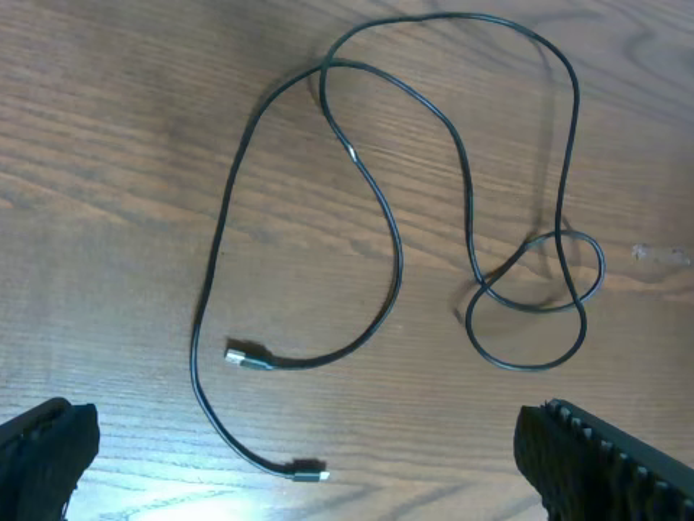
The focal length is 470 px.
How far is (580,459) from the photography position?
0.084m

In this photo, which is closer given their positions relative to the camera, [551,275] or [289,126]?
[289,126]

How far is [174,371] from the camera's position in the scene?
0.321 meters

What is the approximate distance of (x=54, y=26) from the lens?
0.308 meters

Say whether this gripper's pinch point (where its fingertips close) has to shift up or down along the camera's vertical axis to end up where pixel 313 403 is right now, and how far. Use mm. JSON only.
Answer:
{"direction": "down", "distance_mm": 75}

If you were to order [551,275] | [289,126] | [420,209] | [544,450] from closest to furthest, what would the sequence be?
[544,450] < [289,126] < [420,209] < [551,275]

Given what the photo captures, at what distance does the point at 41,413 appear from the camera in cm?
7.9

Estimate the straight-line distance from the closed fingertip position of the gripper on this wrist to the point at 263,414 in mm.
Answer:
266

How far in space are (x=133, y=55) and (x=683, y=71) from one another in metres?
0.573

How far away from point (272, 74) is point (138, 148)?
0.392 ft

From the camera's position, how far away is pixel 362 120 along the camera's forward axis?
1.286 feet

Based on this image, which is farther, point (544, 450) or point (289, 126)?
point (289, 126)

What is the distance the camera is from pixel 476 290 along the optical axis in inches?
16.59

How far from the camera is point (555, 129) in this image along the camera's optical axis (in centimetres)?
47.1

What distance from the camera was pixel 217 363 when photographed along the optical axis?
33.3cm

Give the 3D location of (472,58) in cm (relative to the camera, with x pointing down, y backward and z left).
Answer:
(-18.5, -44.0, -11.4)

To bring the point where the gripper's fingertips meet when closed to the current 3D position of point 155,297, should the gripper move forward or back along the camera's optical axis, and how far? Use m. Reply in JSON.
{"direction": "forward", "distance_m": 0.225}

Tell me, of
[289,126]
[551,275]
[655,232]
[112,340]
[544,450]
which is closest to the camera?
[544,450]

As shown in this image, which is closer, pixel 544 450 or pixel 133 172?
pixel 544 450

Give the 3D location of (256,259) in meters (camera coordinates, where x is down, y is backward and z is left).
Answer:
(-0.001, -0.349, 0.068)

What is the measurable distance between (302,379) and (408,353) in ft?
0.302

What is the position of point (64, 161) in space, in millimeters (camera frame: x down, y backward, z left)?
(-68, -304, 192)

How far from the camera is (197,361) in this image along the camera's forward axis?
32.8 centimetres

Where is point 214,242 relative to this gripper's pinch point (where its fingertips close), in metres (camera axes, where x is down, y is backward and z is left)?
(-0.047, -0.243, 0.088)

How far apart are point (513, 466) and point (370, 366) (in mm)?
166

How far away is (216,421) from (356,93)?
28.0 centimetres

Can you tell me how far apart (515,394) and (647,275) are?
0.201 metres
